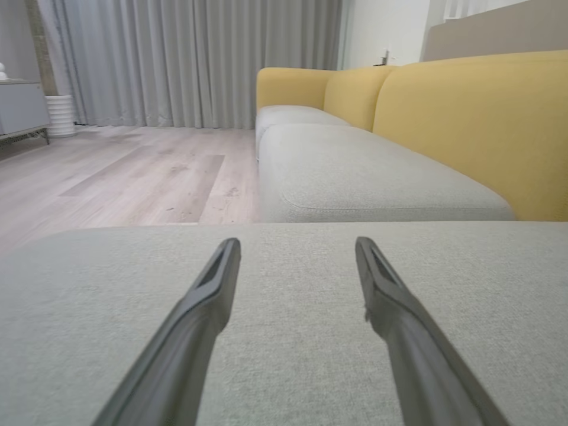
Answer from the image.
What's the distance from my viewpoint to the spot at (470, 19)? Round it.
roughly 1.3m

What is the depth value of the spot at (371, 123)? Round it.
roughly 1.6m

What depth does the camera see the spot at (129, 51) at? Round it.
roughly 3.2m

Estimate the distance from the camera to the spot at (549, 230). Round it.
roughly 0.4m

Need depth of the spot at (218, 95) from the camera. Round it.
roughly 3.5m

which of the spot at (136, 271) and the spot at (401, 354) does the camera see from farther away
the spot at (136, 271)

